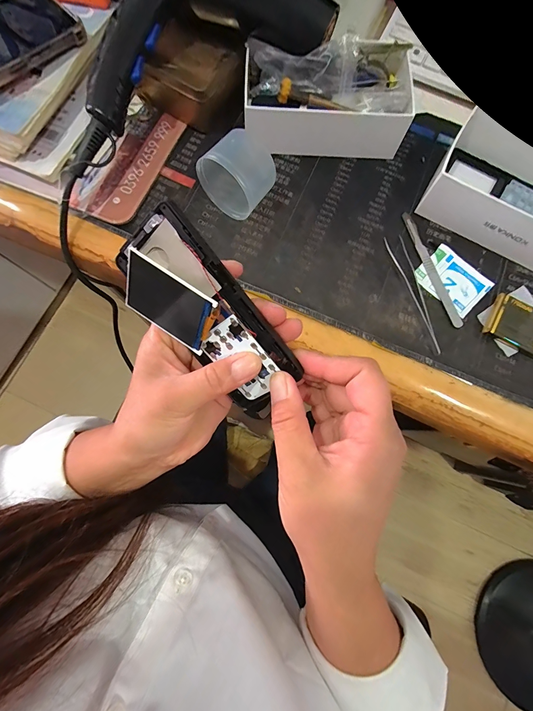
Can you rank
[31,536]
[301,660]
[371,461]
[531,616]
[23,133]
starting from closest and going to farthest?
[371,461] < [31,536] < [301,660] < [23,133] < [531,616]

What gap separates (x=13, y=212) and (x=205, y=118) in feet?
0.755

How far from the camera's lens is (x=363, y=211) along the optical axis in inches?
13.31

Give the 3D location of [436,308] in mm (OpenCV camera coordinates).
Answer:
(171, -47, 315)

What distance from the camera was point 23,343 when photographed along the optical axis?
101.9 centimetres

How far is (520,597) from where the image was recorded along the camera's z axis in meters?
0.909

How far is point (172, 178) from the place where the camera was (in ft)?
1.118

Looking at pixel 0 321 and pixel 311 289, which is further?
pixel 0 321

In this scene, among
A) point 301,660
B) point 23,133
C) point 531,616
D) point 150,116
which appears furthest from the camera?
point 531,616

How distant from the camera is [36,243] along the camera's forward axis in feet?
1.193

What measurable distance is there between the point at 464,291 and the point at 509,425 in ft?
0.447

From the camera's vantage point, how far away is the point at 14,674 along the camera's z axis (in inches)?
5.56

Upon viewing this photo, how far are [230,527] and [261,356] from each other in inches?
9.84

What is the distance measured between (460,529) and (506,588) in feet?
0.601

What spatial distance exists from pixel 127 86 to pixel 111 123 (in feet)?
0.143

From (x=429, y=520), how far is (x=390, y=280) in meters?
0.975

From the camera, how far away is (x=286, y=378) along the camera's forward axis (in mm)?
188

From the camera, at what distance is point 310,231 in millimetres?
332

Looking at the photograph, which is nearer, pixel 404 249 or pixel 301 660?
pixel 301 660

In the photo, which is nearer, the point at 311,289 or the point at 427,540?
the point at 311,289

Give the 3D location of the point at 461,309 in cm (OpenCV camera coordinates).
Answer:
(19.5, -4.6, 31.4)

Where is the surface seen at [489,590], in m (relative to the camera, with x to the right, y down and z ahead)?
(0.648, 0.683, 0.911)

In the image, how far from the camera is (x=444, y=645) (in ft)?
2.930
